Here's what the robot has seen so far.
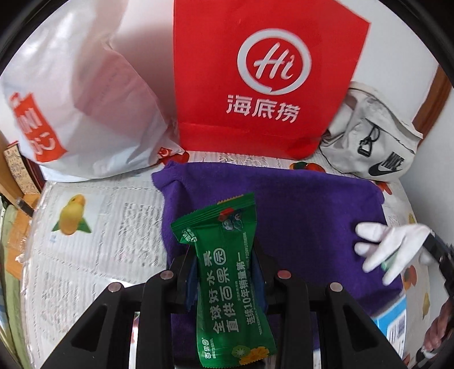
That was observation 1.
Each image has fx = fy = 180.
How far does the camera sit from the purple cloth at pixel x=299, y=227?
Roughly 8.4in.
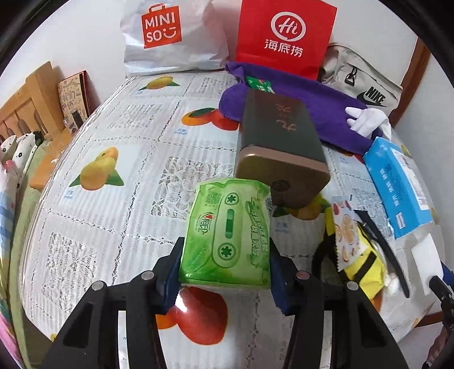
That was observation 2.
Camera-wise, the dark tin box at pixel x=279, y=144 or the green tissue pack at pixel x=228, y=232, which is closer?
Pretty sure it's the green tissue pack.
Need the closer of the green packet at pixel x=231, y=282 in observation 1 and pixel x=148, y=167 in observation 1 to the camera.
The green packet at pixel x=231, y=282 in observation 1.
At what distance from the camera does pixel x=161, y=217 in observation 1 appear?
Looks like 7.9in.
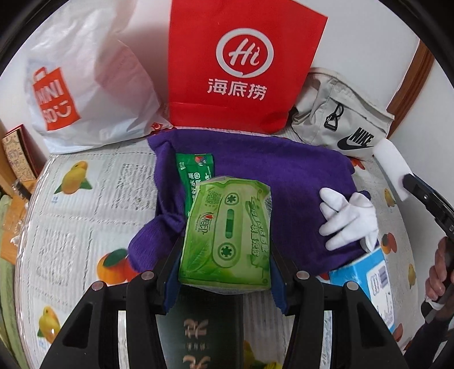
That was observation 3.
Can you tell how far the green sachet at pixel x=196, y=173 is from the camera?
It's 9.7in away.
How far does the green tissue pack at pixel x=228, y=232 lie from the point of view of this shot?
Maybe 3.9in.
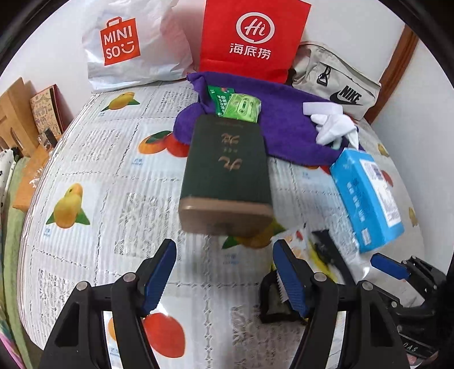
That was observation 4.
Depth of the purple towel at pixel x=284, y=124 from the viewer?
Close to 12.2in.
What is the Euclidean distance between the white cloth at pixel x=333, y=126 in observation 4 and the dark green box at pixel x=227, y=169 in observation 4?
I'd say 8.8in.
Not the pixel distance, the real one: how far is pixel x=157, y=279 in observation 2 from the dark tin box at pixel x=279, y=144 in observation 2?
About 4.9in apart.
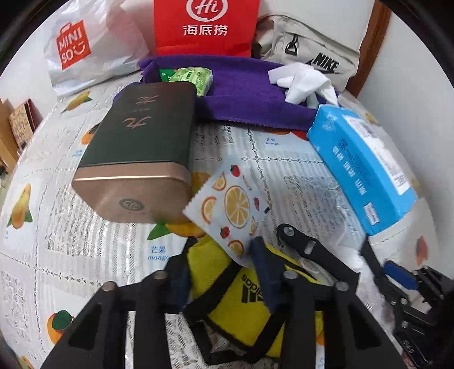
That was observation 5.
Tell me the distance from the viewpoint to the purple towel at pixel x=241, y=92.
Roughly 10.1in from the viewpoint.
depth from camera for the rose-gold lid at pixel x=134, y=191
The camera is 3.6in from the rose-gold lid at pixel x=134, y=191.
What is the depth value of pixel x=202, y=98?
It's about 6.9in away.
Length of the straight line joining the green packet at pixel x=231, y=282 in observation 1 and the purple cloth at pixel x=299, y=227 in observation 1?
About 6.1in apart.
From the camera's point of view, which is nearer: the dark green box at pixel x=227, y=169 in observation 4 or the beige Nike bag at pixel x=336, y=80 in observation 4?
The dark green box, by the look of it.
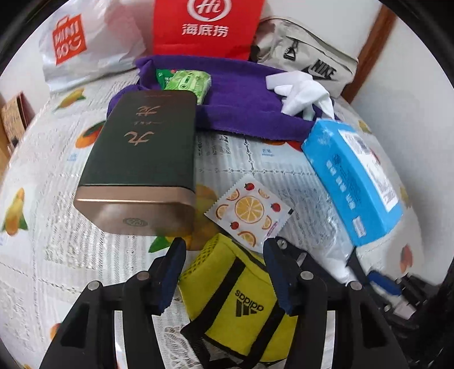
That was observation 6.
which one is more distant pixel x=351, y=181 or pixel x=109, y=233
Pixel x=351, y=181, it's more distant.
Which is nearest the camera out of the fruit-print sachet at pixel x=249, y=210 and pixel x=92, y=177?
Pixel x=92, y=177 is closest.
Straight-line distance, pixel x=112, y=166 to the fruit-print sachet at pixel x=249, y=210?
Looks like 4.7in.
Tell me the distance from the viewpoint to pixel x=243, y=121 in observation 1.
About 9.0in from the camera.
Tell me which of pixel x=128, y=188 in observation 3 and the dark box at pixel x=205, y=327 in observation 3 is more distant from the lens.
Pixel x=128, y=188 in observation 3 is the more distant one.
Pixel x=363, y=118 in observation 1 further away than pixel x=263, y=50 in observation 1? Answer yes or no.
Yes.
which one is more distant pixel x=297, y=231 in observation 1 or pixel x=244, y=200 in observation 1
Pixel x=297, y=231 in observation 1 is the farther one.
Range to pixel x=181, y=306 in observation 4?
5.3in from the camera.
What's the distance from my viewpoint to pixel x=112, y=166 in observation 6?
Estimated at 3.5in.
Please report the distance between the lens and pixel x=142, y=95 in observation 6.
Looks like 5.3in.
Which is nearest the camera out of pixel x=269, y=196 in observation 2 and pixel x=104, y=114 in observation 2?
Pixel x=269, y=196 in observation 2 is closer.
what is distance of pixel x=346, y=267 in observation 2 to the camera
4.5in or so.
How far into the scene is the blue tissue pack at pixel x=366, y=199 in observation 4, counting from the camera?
7.6in or so.
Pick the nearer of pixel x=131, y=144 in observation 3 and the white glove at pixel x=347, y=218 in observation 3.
I'd say the white glove at pixel x=347, y=218 in observation 3.
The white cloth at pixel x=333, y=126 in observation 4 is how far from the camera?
Its depth is about 9.8in.
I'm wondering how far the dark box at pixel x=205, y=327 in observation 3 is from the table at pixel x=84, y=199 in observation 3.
Best guess: 9.2in.
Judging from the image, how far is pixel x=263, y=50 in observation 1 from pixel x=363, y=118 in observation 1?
Around 8.6in, point to point.
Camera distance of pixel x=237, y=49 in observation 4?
12.7in or so.
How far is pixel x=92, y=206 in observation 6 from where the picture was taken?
I'd estimate 3.2in.
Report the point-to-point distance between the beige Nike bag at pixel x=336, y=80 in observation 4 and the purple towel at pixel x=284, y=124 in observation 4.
Roughly 10.6in in a straight line.
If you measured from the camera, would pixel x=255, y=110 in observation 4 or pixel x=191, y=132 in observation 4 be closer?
Pixel x=191, y=132 in observation 4, it seems.
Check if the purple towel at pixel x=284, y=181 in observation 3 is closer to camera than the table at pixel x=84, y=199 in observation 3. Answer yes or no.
No.
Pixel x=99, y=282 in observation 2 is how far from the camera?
Estimated at 2.4in.
